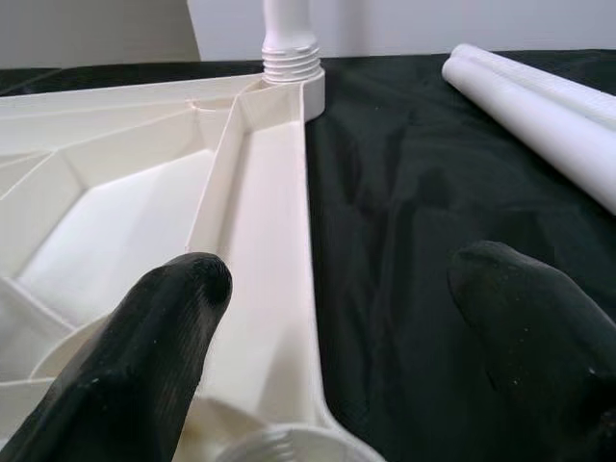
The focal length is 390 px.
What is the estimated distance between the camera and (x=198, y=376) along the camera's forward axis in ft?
0.263

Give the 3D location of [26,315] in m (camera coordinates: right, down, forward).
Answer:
(-0.113, 0.036, 0.156)

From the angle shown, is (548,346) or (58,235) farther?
(58,235)

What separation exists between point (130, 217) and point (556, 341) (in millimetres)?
226

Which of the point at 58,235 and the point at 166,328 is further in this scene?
the point at 58,235

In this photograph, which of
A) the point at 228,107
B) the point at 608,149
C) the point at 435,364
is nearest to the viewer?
the point at 435,364

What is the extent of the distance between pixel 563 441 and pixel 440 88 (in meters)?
0.363

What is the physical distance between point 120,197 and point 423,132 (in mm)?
220

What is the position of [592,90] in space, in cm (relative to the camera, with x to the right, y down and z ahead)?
(18.4, -8.7, 24.8)

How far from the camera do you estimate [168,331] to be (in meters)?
0.066

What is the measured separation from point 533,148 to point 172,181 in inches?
9.36

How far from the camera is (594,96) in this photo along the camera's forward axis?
0.242 m

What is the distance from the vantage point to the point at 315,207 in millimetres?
218

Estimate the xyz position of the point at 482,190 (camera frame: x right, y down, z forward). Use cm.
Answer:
(10.1, -2.1, 22.1)

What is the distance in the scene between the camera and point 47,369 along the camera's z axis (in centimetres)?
11.5

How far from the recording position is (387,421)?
0.117 meters

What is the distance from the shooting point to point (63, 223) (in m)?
0.233

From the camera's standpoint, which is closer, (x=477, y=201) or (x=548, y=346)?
(x=548, y=346)

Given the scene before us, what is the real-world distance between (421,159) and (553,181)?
78 millimetres

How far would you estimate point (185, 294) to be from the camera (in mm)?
75

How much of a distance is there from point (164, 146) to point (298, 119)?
0.106 metres

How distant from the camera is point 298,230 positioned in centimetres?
19.8

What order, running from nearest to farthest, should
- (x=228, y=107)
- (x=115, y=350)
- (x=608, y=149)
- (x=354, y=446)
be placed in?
(x=115, y=350)
(x=354, y=446)
(x=608, y=149)
(x=228, y=107)
